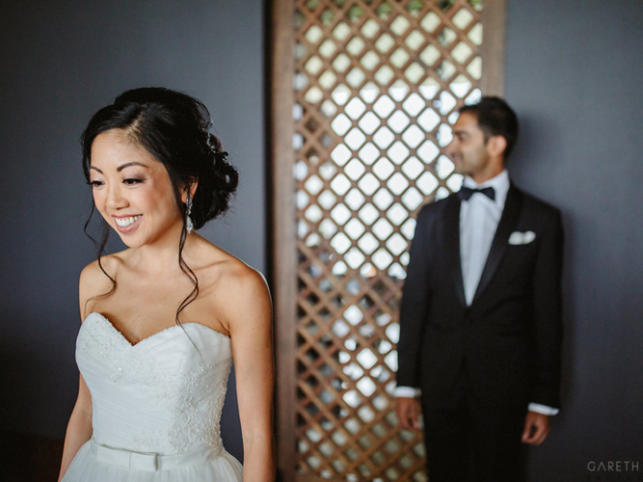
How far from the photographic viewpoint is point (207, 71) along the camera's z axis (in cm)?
235

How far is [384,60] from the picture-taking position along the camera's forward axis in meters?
2.13

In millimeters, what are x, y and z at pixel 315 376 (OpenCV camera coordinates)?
(-26, 631, 2364)

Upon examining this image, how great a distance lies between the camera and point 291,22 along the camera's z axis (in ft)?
7.41

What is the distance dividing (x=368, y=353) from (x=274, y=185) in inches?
39.3

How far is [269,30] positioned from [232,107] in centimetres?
38

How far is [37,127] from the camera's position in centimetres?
265

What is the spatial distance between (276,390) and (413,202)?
1099 millimetres

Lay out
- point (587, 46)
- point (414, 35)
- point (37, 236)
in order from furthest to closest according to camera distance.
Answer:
1. point (414, 35)
2. point (37, 236)
3. point (587, 46)

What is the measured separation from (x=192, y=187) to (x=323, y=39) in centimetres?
142

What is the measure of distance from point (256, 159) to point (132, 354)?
141 cm

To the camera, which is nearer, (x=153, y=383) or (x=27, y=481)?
(x=153, y=383)

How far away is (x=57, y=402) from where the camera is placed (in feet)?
9.08

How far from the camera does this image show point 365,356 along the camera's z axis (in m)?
2.53

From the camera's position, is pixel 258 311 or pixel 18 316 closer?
pixel 258 311

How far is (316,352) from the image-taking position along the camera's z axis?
2487mm

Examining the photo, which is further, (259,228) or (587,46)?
(259,228)

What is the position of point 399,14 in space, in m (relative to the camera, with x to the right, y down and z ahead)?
(0.33, -0.96, 2.14)

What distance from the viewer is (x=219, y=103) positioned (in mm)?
2333

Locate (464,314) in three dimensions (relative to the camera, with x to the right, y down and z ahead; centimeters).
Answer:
(47, 24, 167)

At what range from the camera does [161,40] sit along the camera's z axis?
241cm

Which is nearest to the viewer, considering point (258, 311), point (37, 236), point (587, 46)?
point (258, 311)

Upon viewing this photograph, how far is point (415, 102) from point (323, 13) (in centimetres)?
59
